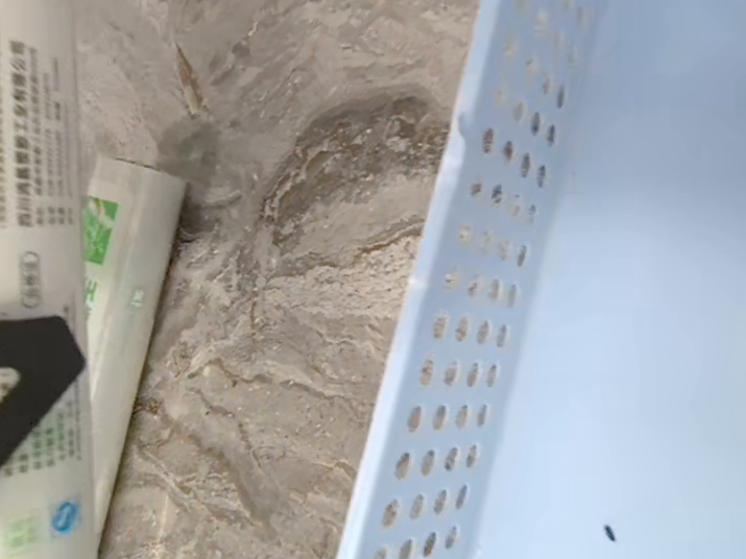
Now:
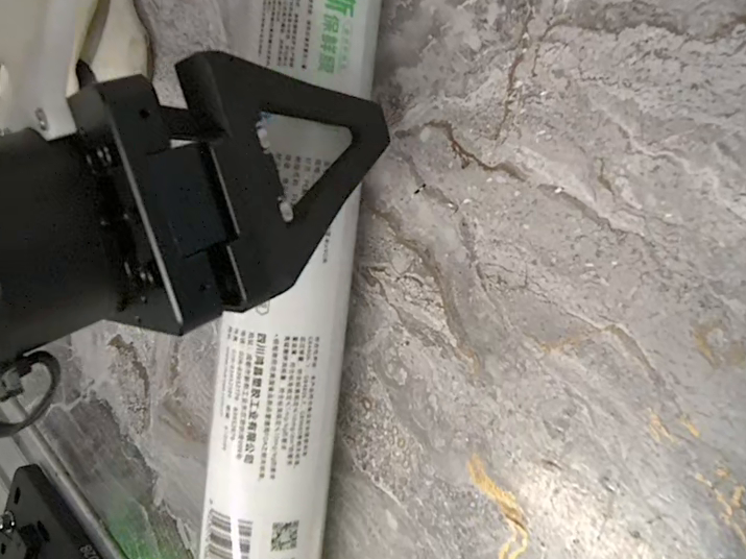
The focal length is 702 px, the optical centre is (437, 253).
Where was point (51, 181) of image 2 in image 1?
moved
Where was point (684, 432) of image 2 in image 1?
hidden
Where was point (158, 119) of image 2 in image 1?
moved
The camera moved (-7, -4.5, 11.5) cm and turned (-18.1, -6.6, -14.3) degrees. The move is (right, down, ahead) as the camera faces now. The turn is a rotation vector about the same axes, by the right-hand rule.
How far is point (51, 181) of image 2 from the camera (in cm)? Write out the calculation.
In image 1: it moved, so can't triangulate
Depth by eye ≈ 19.1 cm
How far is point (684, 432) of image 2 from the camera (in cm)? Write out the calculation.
In image 1: hidden, so can't triangulate
Depth by eye ≈ 20.5 cm
